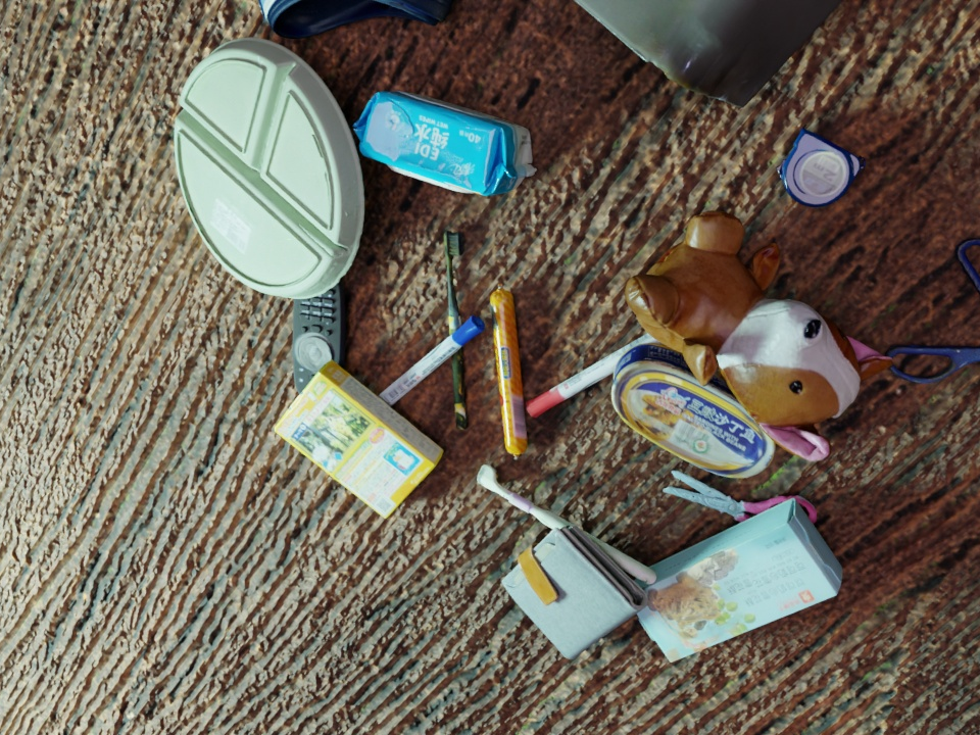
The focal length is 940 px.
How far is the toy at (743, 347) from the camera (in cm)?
72.9
